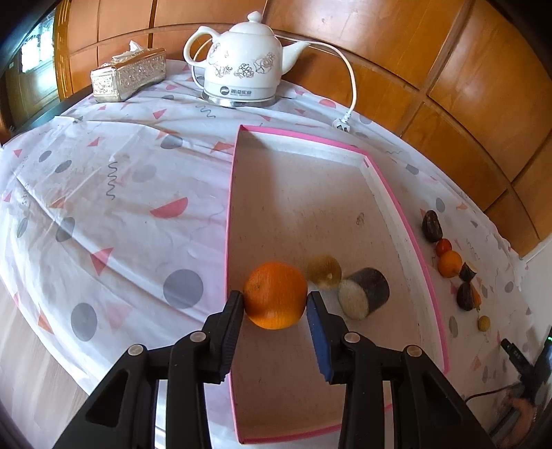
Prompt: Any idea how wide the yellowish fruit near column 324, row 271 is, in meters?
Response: Around 0.028m across.

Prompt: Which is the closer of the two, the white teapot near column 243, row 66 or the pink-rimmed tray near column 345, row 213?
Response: The pink-rimmed tray, it seems.

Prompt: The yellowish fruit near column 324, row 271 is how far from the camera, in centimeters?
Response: Estimated at 15.1cm.

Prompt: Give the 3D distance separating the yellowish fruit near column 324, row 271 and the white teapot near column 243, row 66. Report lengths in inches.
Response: About 13.3in apart.

